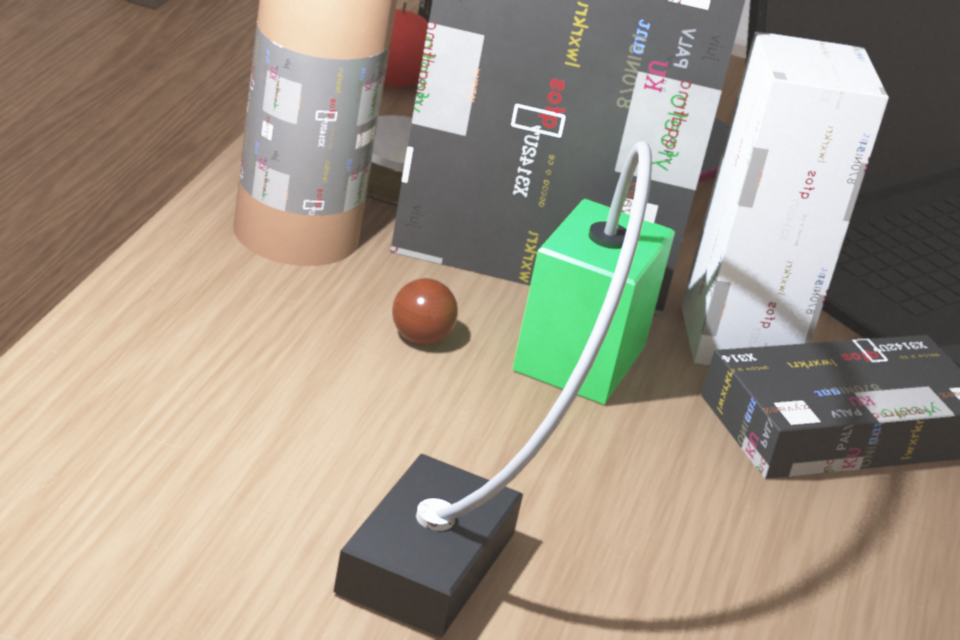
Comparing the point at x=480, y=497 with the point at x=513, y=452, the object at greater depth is the point at x=513, y=452.
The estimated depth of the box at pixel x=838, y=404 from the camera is 117 centimeters.
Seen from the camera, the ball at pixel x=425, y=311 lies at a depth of 119 centimeters.
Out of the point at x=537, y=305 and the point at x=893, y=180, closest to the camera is the point at x=537, y=305.
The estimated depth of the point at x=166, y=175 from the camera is 297 centimeters.
